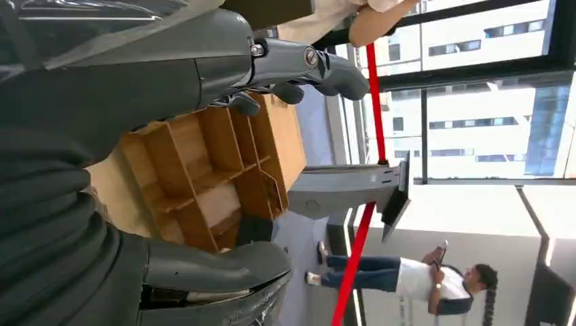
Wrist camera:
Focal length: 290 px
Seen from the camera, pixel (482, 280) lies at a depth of 188.8 centimeters.
